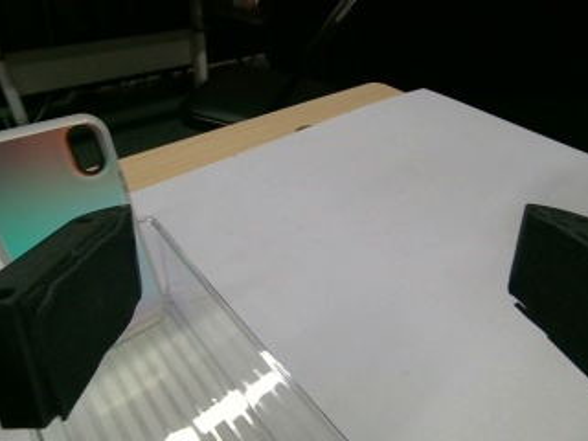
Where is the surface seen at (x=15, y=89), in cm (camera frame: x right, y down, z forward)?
(-94.5, -44.6, 135.7)

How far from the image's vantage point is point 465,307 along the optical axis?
1.046 feet

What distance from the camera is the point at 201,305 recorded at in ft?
0.99

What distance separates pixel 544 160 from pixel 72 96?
2035mm

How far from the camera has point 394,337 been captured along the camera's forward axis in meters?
0.29

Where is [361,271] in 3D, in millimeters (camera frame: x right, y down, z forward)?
(58, 44, 343)

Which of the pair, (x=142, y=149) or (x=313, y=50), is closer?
(x=313, y=50)

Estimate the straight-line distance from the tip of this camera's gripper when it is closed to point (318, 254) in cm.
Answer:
24.1

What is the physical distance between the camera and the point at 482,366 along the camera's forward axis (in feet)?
0.92

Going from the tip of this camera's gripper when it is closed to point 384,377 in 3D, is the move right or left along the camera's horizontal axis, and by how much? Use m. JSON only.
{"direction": "right", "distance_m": 0.050}

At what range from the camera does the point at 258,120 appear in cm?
58.6

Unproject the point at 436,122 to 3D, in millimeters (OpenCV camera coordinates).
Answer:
(208, -144, 580)

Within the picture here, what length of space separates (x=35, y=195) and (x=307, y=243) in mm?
215

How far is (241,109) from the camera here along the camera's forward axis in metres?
1.03

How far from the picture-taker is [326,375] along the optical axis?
0.27m

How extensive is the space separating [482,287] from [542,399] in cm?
9.8

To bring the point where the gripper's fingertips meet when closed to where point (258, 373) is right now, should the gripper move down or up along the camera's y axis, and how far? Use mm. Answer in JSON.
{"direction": "down", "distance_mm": 94}

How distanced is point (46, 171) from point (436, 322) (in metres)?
0.28

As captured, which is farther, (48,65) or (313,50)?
(48,65)

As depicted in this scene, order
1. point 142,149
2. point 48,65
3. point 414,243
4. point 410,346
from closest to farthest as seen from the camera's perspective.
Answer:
point 410,346 < point 414,243 < point 48,65 < point 142,149

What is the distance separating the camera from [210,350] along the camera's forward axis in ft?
0.90

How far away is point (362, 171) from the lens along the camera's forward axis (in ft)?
1.51

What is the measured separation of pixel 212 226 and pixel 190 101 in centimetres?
78.8

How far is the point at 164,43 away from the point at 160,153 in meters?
1.35

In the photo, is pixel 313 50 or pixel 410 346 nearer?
pixel 410 346

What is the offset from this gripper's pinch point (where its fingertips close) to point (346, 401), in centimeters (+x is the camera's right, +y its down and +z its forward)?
(2.2, 10.8, 14.0)

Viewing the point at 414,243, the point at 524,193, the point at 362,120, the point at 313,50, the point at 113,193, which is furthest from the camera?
the point at 313,50
